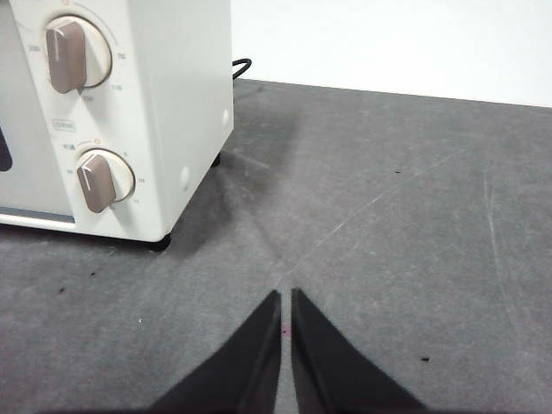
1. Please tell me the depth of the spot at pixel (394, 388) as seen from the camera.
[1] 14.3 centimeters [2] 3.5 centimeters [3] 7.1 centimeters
3
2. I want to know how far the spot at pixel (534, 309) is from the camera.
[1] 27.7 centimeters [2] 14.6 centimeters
1
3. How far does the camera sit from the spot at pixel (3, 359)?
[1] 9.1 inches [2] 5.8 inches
1
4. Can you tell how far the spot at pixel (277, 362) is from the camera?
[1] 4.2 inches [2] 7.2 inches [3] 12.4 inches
1
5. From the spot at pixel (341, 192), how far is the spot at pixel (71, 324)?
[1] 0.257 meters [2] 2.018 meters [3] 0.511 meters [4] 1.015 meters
1
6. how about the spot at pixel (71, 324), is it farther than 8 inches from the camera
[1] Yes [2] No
1
